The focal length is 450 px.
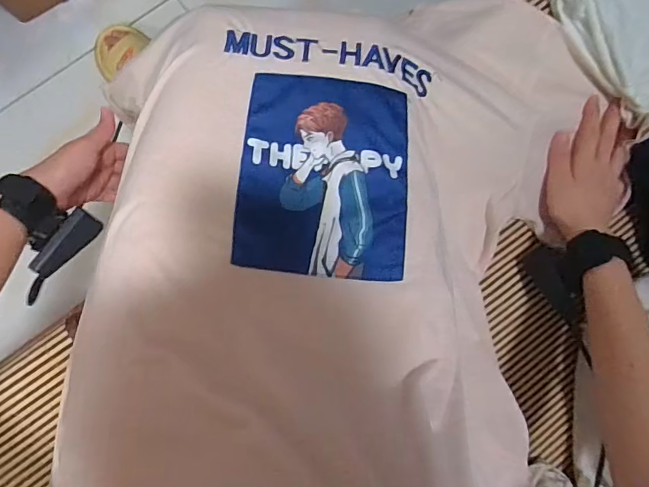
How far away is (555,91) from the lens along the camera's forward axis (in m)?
0.507

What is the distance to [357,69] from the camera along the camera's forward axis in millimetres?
377

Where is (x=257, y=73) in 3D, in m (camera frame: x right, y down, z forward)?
(-0.058, -0.144, 0.370)

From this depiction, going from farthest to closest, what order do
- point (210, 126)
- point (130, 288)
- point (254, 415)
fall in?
point (210, 126) > point (130, 288) > point (254, 415)

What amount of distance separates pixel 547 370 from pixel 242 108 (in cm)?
45.6

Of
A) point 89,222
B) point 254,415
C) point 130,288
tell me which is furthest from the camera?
point 89,222

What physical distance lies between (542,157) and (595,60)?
11.9 cm

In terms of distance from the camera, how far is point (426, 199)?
0.391 meters

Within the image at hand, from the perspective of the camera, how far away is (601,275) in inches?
17.14

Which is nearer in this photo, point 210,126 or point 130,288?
point 130,288

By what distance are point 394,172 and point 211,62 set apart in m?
0.181

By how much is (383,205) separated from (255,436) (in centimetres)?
19.5

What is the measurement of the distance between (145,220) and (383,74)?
23.1 centimetres

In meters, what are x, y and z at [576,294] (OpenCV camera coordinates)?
(0.248, 0.049, 0.466)

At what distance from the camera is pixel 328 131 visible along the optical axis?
37.3cm

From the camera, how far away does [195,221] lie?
34.4 cm

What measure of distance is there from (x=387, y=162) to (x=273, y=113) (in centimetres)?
10.3

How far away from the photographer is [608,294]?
42.3 cm

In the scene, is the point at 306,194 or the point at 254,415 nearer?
the point at 254,415

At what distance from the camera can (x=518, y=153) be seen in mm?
492

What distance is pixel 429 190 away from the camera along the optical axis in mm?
396

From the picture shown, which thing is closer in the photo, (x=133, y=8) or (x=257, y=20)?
(x=257, y=20)

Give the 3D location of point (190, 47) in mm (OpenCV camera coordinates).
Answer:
(-118, -170, 375)
